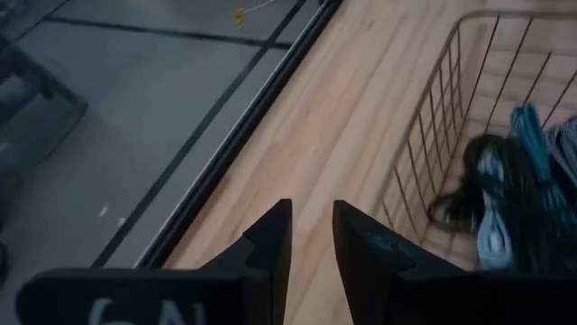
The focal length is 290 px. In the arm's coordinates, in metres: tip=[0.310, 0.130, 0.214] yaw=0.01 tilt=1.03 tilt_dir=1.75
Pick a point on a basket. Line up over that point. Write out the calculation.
Basket: at (506, 66)
Spot straight below the gripper: (366, 321)
Error right in the picture ≈ 0.234 m
Error up in the picture ≈ 0.291 m
Picture right, in the arm's axes = (cos(yaw), sin(yaw)) = (cos(0.01), sin(0.01)) = (1.000, 0.010)
Picture up, in the arm's axes = (-sin(yaw), cos(yaw)) = (-0.010, 1.000)
Move = error right × picture right + error up × picture up = 0.234 × (1.000, 0.010) + 0.291 × (-0.010, 1.000) = (0.231, 0.293) m
Goal = tip + move = (0.310, 0.130) + (0.231, 0.293) = (0.541, 0.423) m
Length of the move = √(0.231² + 0.293²) = 0.373 m
Lined up to begin with (within 0.02 m)? 0.373 ≥ 0.02, so no
